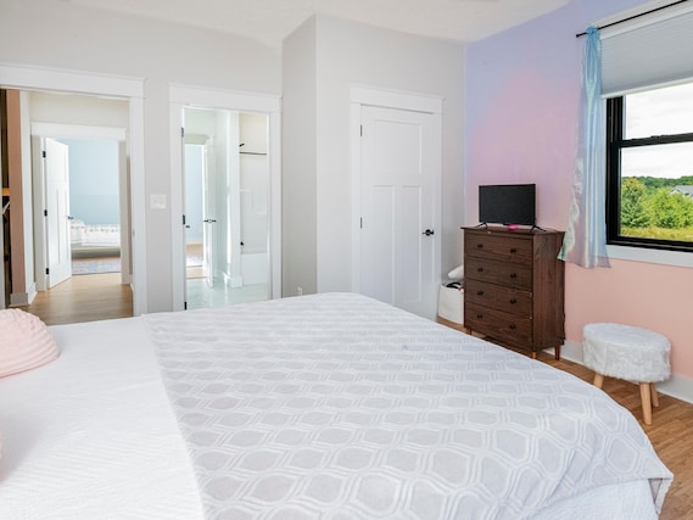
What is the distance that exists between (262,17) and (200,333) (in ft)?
9.49

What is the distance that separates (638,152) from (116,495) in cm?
349

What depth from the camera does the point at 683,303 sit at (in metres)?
2.89

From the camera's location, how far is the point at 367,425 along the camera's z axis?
1.15 meters

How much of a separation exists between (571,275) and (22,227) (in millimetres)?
5714

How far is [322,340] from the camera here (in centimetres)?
188

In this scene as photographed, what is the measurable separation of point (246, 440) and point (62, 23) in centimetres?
385

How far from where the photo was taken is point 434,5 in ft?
12.0

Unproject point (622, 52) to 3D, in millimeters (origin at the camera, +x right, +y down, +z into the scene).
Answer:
(1794, -1344, 3163)

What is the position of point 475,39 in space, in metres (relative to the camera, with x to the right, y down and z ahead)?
(1.16, -1.97, 4.40)

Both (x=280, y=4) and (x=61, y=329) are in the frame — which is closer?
(x=61, y=329)

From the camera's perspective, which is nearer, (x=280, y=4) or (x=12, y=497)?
(x=12, y=497)

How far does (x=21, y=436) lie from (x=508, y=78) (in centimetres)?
411

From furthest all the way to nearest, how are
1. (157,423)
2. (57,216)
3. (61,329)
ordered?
1. (57,216)
2. (61,329)
3. (157,423)

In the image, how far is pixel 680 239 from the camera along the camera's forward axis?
2989mm

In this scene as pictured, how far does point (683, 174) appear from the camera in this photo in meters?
2.96

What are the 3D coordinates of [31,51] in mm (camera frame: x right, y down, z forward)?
(-2266, -1498, 3627)

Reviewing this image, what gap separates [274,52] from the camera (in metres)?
4.45

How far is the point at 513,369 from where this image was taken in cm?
151

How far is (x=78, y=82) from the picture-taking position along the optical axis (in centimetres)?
374

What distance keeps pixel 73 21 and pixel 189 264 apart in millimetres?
5530

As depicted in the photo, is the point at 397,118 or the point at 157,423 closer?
the point at 157,423

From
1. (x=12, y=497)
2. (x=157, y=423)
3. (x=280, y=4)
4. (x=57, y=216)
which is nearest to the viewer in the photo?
(x=12, y=497)
